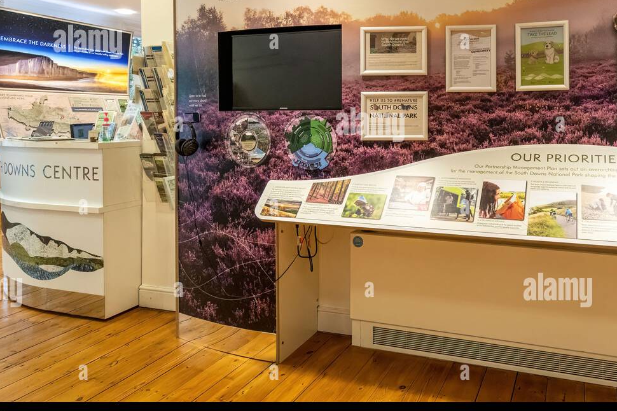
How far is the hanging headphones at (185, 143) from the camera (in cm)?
313.3
